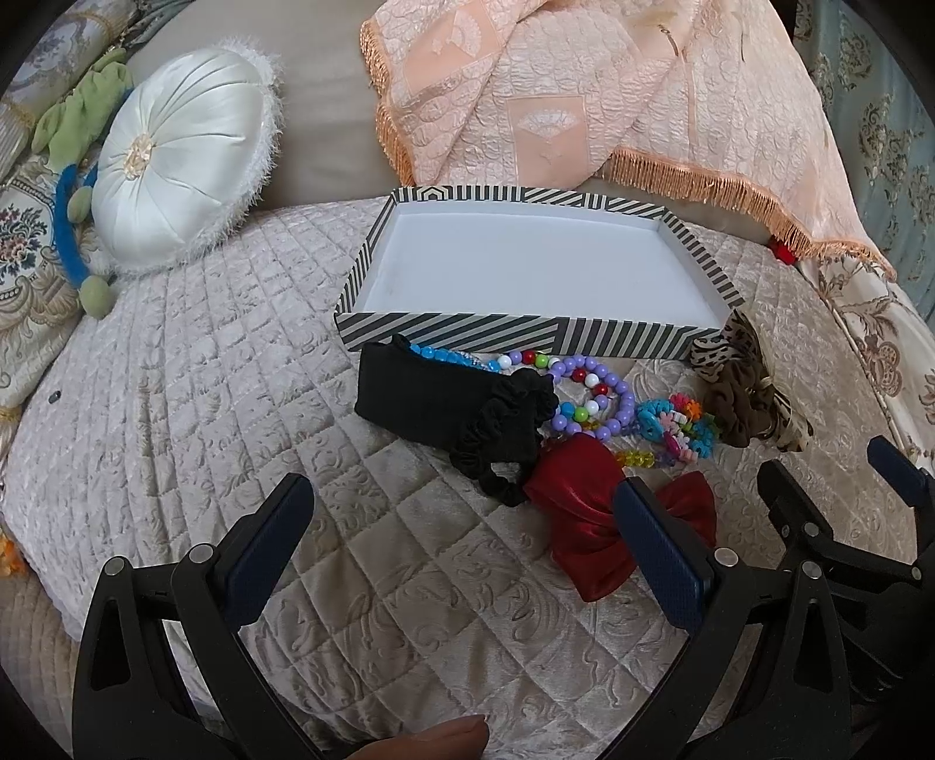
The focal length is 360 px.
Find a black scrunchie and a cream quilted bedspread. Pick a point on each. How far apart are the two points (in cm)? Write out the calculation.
Black scrunchie: pixel (478, 415), depth ~ 16.6 cm
Cream quilted bedspread: pixel (420, 605), depth ~ 14.3 cm
Offset across the image ~ 9.2 cm
Depth offset = 16.6 - 14.3 = 2.3 cm
Total distance = sqrt(offset across the image**2 + depth offset**2) = sqrt(9.2**2 + 2.3**2) = 9.5 cm
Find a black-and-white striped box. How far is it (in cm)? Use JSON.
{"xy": [446, 262], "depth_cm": 32.0}
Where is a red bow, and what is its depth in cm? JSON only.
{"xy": [576, 479], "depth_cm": 15.9}
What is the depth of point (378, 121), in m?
0.363
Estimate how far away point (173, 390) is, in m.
0.234
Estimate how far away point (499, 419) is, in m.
0.166
